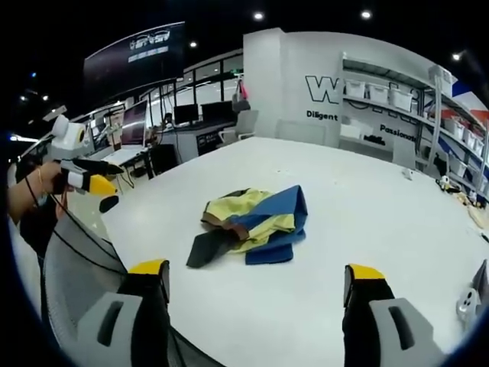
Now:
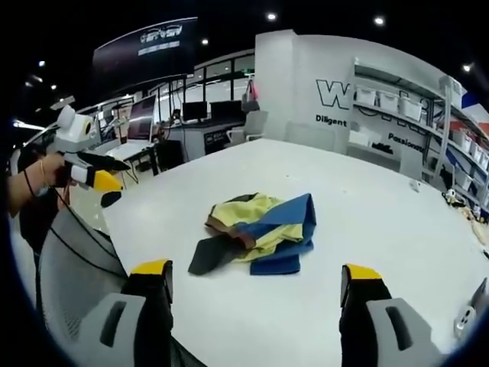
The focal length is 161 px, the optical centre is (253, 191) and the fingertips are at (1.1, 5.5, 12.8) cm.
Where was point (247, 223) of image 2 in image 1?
[239, 216]
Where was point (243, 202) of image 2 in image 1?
[235, 197]
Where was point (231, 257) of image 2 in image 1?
[226, 248]
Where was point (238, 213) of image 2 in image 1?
[231, 207]
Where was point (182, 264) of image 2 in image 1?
[181, 259]
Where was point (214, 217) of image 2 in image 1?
[208, 213]
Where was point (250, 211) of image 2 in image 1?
[243, 205]
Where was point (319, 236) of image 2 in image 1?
[311, 226]
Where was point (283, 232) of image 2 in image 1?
[274, 223]
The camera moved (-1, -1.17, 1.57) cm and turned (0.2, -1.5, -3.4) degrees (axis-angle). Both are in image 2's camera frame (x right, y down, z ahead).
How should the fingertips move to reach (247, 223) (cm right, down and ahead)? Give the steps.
Match in image 1: (239, 216)
Lens distortion: small
Corrected for the turn = (239, 216) rotated by (-0.2, 1.5, 3.4) degrees = (242, 216)
Shift in y = 216 - 223 = -7 px, too small to triangulate
Depth by eye ~ 27.4 cm
Right of the camera = (x - centre x) * depth / focal length = (247 - 253) * 27.4 / 161 = -1.0 cm
Down from the camera = (y - centre y) * depth / focal length = (223 - 191) * 27.4 / 161 = 5.4 cm
Offset = (right, down, depth) - fingertips = (-1.0, 5.4, 27.4) - (1.1, 5.5, 12.8) = (-2.1, -0.1, 14.6) cm
Would the fingertips close on that exact spot? no
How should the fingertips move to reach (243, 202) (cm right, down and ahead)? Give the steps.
Match in image 1: (235, 197)
Lens distortion: small
Corrected for the turn = (235, 197) rotated by (-0.2, 1.5, 3.4) degrees = (239, 197)
Shift in y = 197 - 202 = -5 px, too small to triangulate
Depth by eye ~ 35.1 cm
Right of the camera = (x - centre x) * depth / focal length = (243 - 253) * 35.1 / 161 = -2.2 cm
Down from the camera = (y - centre y) * depth / focal length = (202 - 191) * 35.1 / 161 = 2.4 cm
Offset = (right, down, depth) - fingertips = (-2.2, 2.4, 35.1) - (1.1, 5.5, 12.8) = (-3.3, -3.1, 22.3) cm
Would the fingertips close on that exact spot? no
